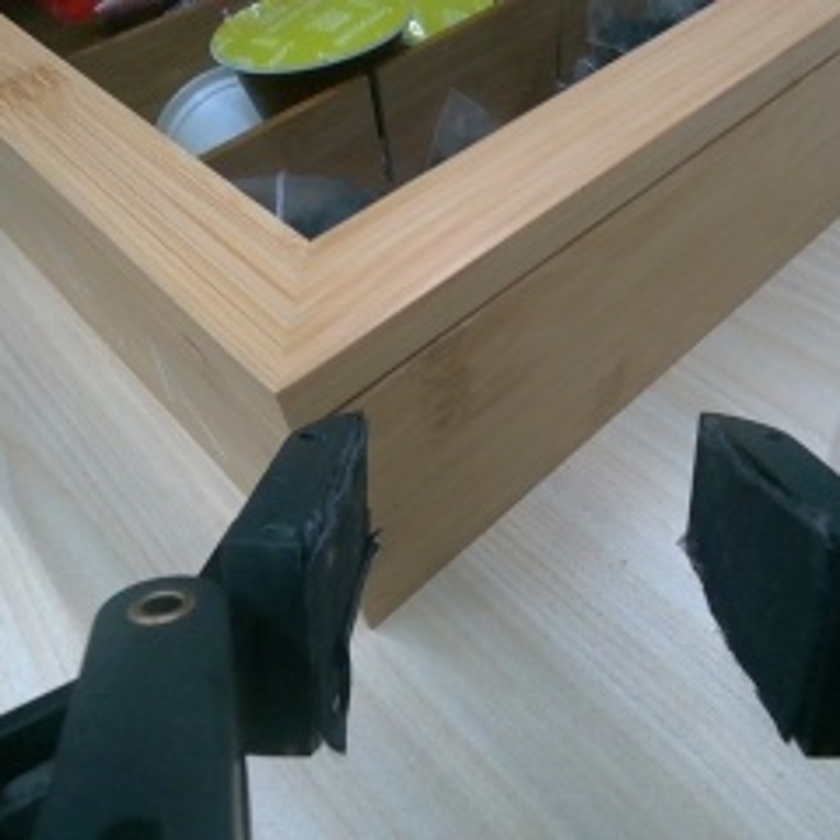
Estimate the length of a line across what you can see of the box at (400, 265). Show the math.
True span ≈ 13.4 cm
Edge pixels: (400, 54), (400, 600)
Span in pixels = 600 − 54 = 546 px
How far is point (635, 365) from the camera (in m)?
0.20
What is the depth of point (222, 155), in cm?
17.0
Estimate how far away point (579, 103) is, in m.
0.15
